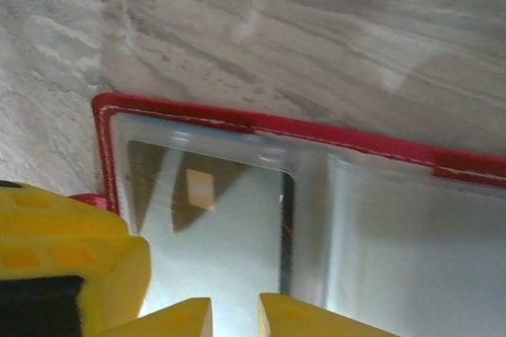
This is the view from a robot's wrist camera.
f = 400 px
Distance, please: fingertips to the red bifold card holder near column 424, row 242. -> About 1.8 inches from the red bifold card holder near column 424, row 242.
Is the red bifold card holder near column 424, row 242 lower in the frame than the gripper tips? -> No.
